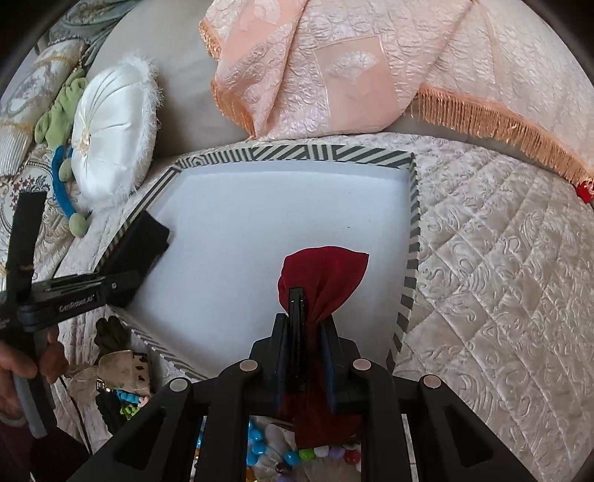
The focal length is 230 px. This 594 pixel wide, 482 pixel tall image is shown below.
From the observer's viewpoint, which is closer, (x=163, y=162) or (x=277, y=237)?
(x=277, y=237)

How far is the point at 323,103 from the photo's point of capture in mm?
265

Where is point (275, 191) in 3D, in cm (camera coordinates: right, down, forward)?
(-2.5, -7.7, 23.8)

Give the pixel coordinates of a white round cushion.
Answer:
(111,141)

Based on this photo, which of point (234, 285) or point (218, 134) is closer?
point (234, 285)

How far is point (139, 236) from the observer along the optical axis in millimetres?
204

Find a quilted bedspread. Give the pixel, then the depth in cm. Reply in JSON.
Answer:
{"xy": [482, 278], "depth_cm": 13.7}

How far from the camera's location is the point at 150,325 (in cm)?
18.3

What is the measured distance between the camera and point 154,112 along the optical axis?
302 millimetres

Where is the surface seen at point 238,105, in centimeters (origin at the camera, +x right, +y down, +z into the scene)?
(-10.1, -26.3, 30.5)

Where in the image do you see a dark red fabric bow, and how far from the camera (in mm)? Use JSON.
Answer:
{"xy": [323, 278], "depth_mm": 129}

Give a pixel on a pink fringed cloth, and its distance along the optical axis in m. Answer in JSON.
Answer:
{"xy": [334, 74], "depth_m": 0.228}

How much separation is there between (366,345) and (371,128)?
0.281 metres

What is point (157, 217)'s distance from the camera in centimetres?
28.4

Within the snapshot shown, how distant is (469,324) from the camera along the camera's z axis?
0.124 metres

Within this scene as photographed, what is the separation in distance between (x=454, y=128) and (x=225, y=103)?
34.6 centimetres

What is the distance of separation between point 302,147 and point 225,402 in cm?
23.1

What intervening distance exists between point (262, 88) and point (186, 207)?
0.212 m

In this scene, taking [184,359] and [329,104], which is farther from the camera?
[329,104]

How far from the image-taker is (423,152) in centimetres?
23.4

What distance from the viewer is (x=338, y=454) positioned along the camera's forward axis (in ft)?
0.318
